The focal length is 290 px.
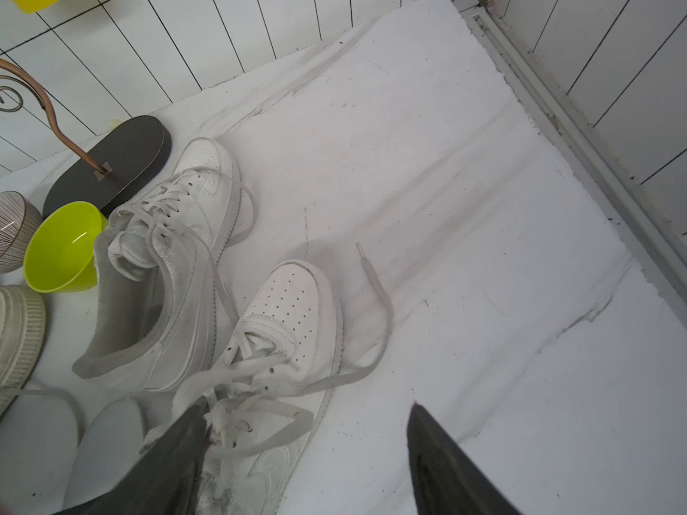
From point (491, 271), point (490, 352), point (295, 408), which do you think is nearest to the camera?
point (295, 408)

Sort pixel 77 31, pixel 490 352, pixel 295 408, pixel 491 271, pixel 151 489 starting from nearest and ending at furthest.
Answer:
pixel 151 489 → pixel 295 408 → pixel 490 352 → pixel 491 271 → pixel 77 31

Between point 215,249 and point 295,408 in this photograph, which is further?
point 215,249

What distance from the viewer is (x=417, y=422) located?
0.296 ft

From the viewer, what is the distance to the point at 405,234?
0.323 metres

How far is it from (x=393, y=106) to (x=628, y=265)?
0.284 metres

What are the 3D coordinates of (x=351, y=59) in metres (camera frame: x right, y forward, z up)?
(0.009, 0.437, 0.276)

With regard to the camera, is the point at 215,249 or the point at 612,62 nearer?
the point at 215,249

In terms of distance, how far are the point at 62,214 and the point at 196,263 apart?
24.5 centimetres

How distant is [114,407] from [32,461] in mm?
109

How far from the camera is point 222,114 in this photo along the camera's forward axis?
0.434 m

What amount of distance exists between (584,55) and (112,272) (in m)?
0.547

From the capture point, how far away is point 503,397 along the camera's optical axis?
0.260 m

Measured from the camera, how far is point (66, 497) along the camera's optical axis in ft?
0.845

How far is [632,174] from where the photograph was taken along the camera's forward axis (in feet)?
1.151

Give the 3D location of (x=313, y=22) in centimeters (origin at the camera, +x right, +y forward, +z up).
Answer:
(-4.7, 42.7, 32.6)

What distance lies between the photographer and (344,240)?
12.94 inches

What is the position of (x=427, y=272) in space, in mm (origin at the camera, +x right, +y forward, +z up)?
(82, 305, -14)

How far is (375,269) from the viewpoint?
1.024ft

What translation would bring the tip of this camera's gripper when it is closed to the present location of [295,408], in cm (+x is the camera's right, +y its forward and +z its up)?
(-2.7, 13.2, -6.1)

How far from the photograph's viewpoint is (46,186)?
0.436 metres

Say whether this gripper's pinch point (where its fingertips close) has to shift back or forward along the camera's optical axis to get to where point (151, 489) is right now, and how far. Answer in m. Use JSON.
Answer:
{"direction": "back", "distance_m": 0.036}

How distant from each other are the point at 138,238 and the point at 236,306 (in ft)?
0.401

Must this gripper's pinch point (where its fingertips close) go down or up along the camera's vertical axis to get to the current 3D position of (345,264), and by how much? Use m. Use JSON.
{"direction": "up", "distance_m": 0.044}

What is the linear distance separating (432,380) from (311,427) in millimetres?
113

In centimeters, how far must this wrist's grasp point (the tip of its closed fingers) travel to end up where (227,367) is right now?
15.4

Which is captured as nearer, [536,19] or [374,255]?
[374,255]
